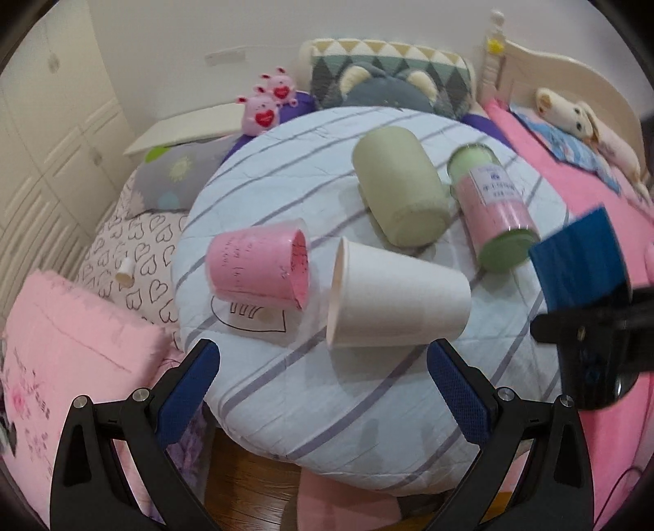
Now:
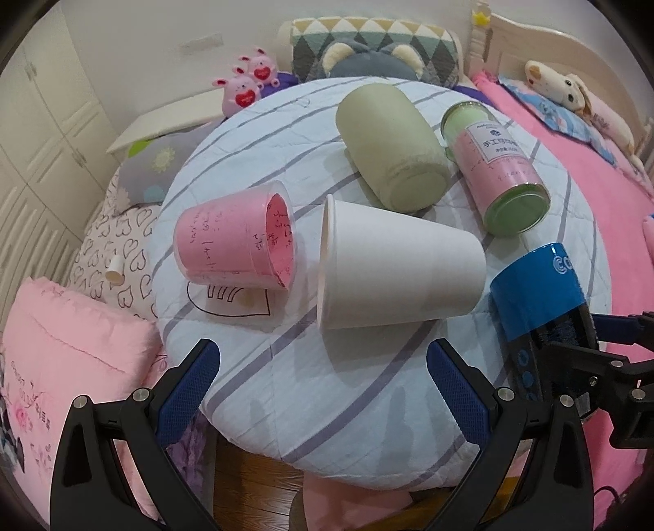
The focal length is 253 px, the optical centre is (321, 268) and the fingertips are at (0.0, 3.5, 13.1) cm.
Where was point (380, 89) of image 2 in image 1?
[394, 133]
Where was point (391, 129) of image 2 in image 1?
[401, 176]
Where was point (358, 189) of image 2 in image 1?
[368, 224]
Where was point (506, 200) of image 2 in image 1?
[499, 241]
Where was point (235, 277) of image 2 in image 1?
[259, 299]
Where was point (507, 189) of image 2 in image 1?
[499, 232]
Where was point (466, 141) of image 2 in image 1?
[468, 183]
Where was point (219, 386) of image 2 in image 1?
[237, 389]
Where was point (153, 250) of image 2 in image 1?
[179, 264]
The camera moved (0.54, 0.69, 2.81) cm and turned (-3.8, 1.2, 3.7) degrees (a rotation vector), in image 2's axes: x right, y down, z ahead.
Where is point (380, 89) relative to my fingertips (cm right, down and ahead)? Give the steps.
Match in image 1: (394, 133)
Lens distortion: too large to triangulate
Depth ≈ 17.5 cm
Right of the camera ≈ 5.2 cm
Down from the camera ≈ -15.7 cm
Offset = (right, down, depth) - fingertips = (5.2, -15.7, 17.5) - (0.0, 3.5, 13.1) = (5.2, -19.2, 4.4) cm
Between the fingers? no
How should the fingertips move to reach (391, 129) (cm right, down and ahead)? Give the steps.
Match in image 1: (401, 176)
Lens distortion: too large to triangulate
Depth ≈ 16.0 cm
Right of the camera ≈ 5.1 cm
Down from the camera ≈ -10.2 cm
Offset = (right, down, depth) - fingertips = (5.1, -10.2, 16.0) - (0.0, 3.5, 13.1) = (5.1, -13.7, 2.9) cm
Between the fingers? no
